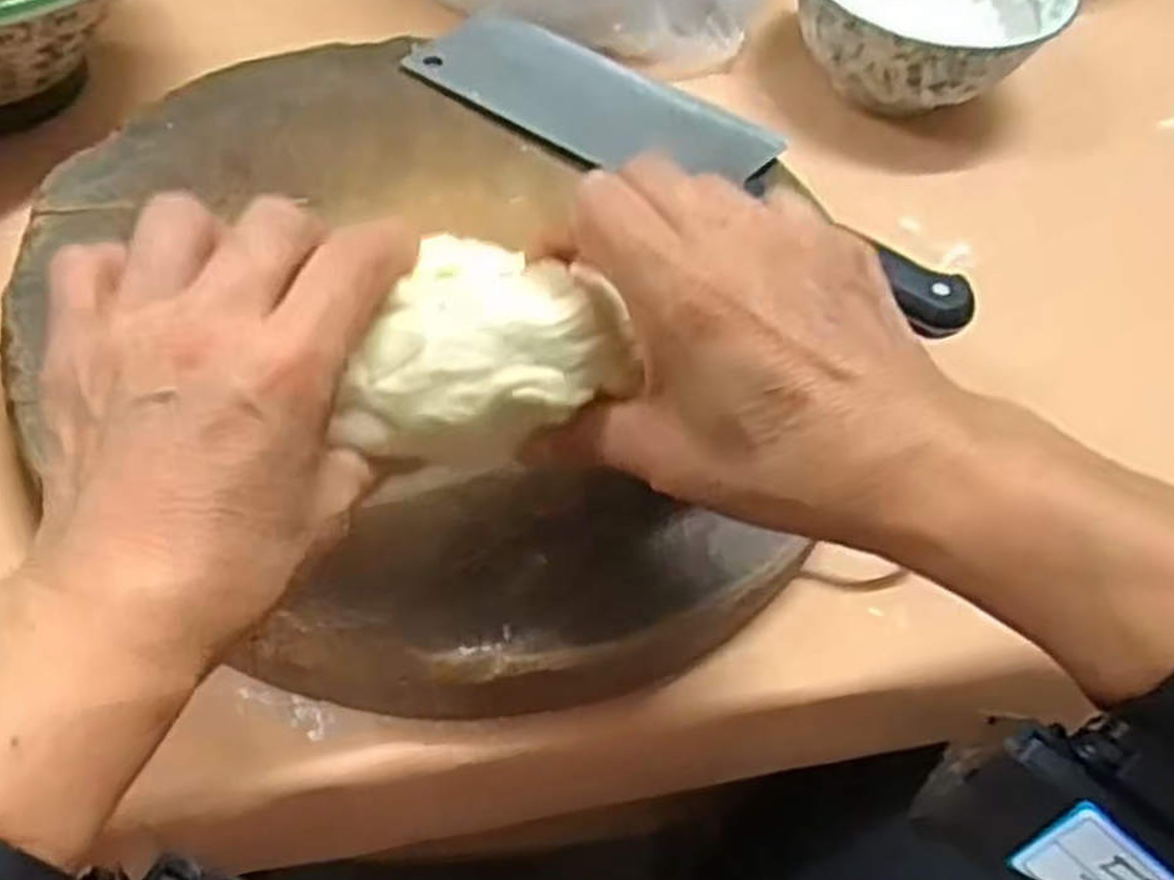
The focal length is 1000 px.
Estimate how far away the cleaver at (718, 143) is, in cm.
46.8
